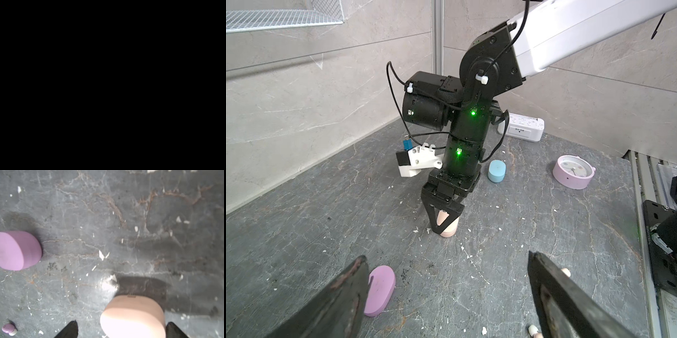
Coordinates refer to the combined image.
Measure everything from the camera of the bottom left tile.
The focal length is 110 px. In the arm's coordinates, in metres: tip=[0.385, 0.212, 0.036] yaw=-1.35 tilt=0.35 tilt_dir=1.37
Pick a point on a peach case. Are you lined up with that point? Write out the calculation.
Peach case: at (133, 322)
Spot straight below the gripper: (123, 326)
Offset right in the image: about 0.008 m
Offset up in the image: about 0.010 m
Image right, in the arm's axes = (cos(yaw), sin(yaw)) = (cos(-1.35), sin(-1.35)) = (0.219, -0.976)
Image up, in the arm's axes = (-sin(yaw), cos(yaw)) = (0.976, 0.219)
Move = offset right * image right + offset up * image up = 0.008 * (0.219, -0.976) + 0.010 * (0.976, 0.219) = (0.012, -0.006) m
New position = tip + move = (0.385, 0.212) + (0.012, -0.006) = (0.397, 0.206) m
Length of the move = sqrt(0.012^2 + (-0.006)^2) = 0.013 m
Lined up (within 0.02 m)? 0.013 < 0.02, so yes
